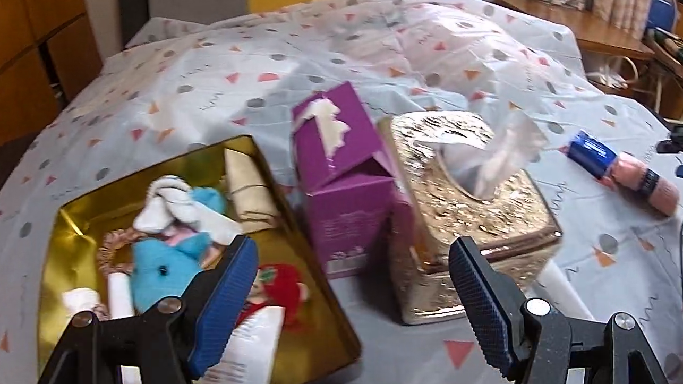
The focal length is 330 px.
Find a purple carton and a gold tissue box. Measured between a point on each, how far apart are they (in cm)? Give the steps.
Purple carton: at (347, 179), depth: about 21.1 cm
Gold tissue box: at (515, 230), depth: about 19.5 cm
Gap in the image plane: about 11.7 cm
Depth gap = 21.1 - 19.5 = 1.6 cm
Distance = sqrt(gap in the image plane^2 + depth gap^2) = sqrt(11.7^2 + 1.6^2) = 11.8 cm
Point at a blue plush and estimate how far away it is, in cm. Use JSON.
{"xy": [164, 271], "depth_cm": 21.5}
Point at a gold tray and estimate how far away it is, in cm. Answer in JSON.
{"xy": [323, 345], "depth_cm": 22.5}
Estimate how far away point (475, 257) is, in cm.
9.6
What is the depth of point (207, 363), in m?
0.063
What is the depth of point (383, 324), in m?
0.242
